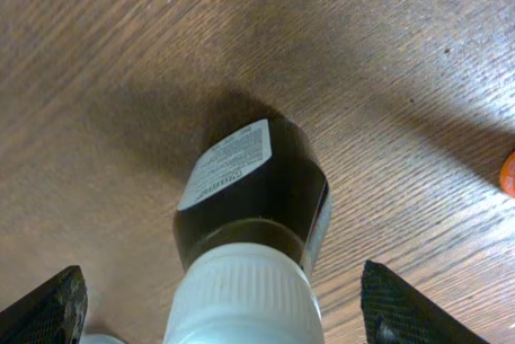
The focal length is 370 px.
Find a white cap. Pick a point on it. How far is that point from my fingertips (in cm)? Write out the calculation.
Where the fingertips would meet: at (208, 286), depth ≈ 9.5 cm
White cap: at (243, 311), depth ≈ 6.2 cm
Forward = object depth − fingertip depth = 6.2 − 9.5 = -3.3 cm
Right of the fingertips ≈ 0.6 cm
Down from the fingertips ≈ -0.8 cm
Total distance = √(forward² + right² + down²) = √((-3.3)² + 0.6² + (-0.8)²) = 3.4 cm
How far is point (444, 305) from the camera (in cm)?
18.3
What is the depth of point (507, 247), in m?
0.169
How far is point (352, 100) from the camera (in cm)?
15.4
